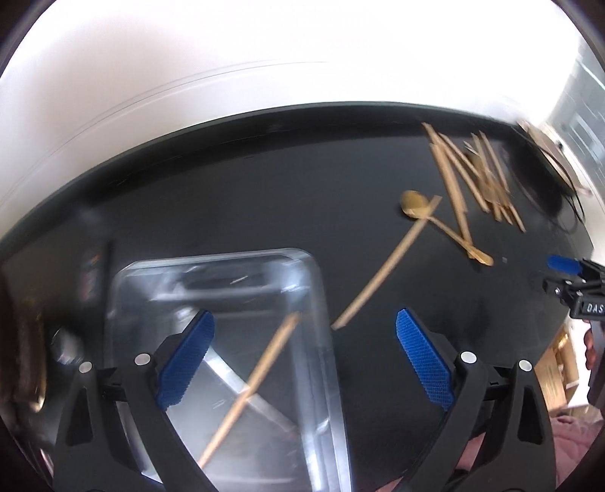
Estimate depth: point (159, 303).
Approximately 22.3 cm.
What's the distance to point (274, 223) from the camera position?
Estimated at 27.8 cm.
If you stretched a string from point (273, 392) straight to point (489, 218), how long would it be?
Estimated: 41.2 cm.
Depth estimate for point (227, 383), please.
I'd estimate 18.9 cm.
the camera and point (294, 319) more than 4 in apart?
Yep
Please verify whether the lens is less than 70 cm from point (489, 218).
Yep
